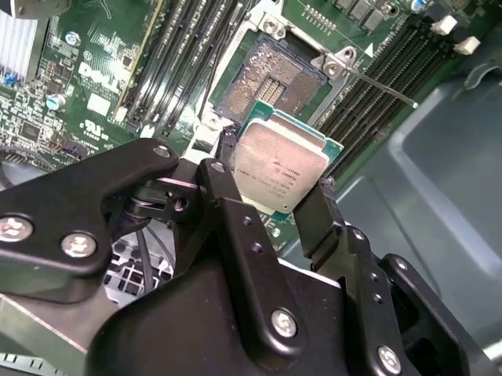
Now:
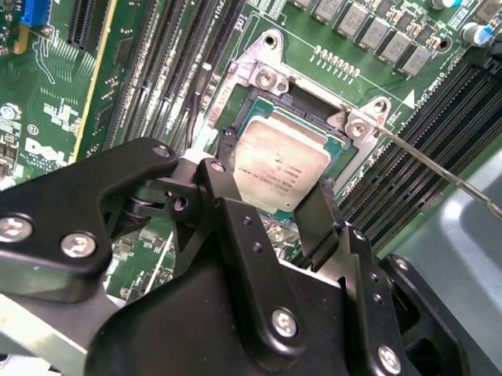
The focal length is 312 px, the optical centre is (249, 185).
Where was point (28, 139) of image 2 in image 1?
[82, 63]
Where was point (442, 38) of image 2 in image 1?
[392, 6]
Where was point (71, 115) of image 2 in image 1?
[120, 45]
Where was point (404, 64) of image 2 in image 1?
[365, 22]
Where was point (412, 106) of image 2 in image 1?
[371, 55]
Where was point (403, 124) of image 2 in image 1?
[364, 69]
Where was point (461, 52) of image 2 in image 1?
[405, 17]
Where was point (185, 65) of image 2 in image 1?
[213, 10]
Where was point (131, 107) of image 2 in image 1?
[168, 42]
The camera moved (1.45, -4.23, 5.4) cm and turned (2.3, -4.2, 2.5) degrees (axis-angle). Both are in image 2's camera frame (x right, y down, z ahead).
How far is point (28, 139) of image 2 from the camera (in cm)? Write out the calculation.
Match in image 1: (82, 63)
Lens distortion: small
Corrected for the turn = (82, 63) rotated by (-2.3, 4.2, -2.5) degrees = (108, 88)
Shift in x = 108 − 28 = 80 px
Pixels from centre = 108 − 249 = -141 px
Depth = (focal length × move right − pixels from centre × move ahead) ÷ shift = (312 × 1.45 − (-141) × 5.4) ÷ 80 = (452.4 − (-761.4)) ÷ 80 = 1213.8 ÷ 80 = 15.2 cm
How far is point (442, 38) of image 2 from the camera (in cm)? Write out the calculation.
Match in image 1: (392, 6)
Lens distortion: small
Corrected for the turn = (392, 6) rotated by (-2.3, 4.2, -2.5) degrees = (409, 10)
Shift in x = 409 − 442 = -33 px
Pixels from centre = 409 − 249 = 160 px
Depth = (focal length × move right − pixels from centre × move ahead) ÷ shift = (312 × 1.45 − 160 × 5.4) ÷ (-33) = (452.4 − 864) ÷ (-33) = -411.6 ÷ (-33) = 12.5 cm
